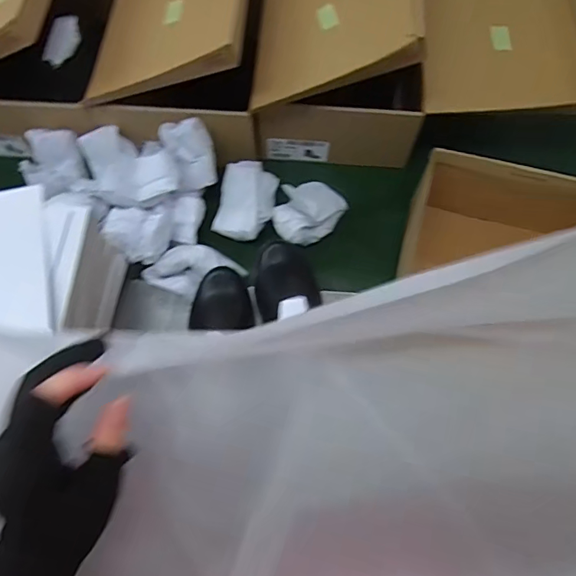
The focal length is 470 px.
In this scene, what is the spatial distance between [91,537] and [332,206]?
538 mm

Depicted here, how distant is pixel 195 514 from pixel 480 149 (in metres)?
0.998

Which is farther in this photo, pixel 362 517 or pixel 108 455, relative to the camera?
pixel 362 517

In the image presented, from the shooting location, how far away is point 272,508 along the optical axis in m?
0.329

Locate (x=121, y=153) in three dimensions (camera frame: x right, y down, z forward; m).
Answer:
(-0.268, -0.217, 0.756)

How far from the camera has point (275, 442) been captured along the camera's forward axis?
34.5 centimetres

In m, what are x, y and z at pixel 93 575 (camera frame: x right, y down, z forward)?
(-0.137, 0.203, 0.331)

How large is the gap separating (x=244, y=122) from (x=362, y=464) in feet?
1.787

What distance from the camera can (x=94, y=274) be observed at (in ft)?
1.905

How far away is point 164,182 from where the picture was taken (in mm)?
679

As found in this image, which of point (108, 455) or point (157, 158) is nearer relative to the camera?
point (108, 455)

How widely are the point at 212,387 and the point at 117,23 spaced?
694 mm

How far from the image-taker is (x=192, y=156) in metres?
0.707

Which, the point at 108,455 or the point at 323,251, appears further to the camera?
the point at 323,251

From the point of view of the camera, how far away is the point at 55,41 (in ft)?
2.304

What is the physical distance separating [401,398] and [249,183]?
46.1cm

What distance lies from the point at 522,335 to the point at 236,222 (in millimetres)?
468

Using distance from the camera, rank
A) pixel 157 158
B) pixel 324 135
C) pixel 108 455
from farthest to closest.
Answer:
pixel 324 135
pixel 157 158
pixel 108 455

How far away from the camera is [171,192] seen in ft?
2.301

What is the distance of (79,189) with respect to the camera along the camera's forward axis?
69.9cm

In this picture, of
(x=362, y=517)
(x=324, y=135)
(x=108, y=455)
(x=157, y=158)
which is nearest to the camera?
(x=108, y=455)

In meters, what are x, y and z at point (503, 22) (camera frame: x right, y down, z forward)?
(0.352, -0.433, 0.764)

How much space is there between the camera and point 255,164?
0.727 metres
